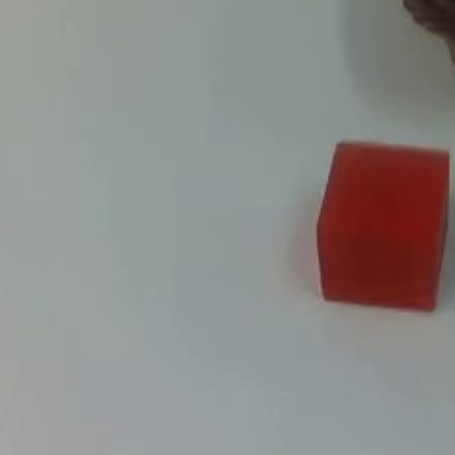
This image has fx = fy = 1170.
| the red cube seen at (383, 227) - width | 5.1 centimetres |
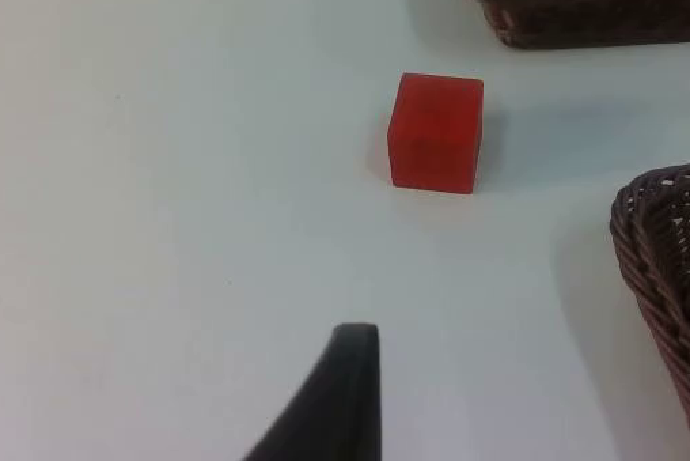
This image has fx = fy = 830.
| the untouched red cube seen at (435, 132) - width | 5.1 centimetres |
